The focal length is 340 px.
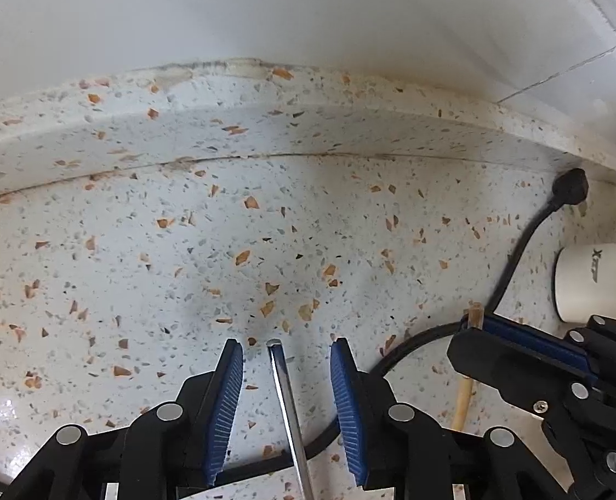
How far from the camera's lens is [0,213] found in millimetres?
97

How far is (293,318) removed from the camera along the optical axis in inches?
5.56

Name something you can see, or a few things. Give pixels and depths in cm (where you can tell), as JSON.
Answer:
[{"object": "thin metal chopstick", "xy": [298, 453], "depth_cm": 13.3}, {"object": "speckled counter", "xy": [125, 271], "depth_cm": 11.7}, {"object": "wooden chopstick", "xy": [462, 401]}]

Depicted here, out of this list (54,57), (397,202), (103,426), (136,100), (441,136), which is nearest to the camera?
(54,57)

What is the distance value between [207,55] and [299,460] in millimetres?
163

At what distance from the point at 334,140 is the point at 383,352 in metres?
0.101

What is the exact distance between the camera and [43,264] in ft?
0.343

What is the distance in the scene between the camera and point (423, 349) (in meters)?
0.165

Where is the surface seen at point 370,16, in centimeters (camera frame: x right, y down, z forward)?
(1.8, -6.5, 7.7)

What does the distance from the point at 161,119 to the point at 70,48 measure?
3.7 cm

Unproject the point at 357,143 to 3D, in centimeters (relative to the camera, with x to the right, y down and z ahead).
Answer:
(2.2, -4.8, 14.5)

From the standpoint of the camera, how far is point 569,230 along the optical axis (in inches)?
9.57

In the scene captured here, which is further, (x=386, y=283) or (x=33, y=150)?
(x=386, y=283)

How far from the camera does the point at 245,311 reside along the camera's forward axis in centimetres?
13.4

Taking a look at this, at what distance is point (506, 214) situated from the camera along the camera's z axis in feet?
0.662

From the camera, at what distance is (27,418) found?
0.093 m

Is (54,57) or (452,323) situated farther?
(452,323)

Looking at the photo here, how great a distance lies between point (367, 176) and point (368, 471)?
131 mm
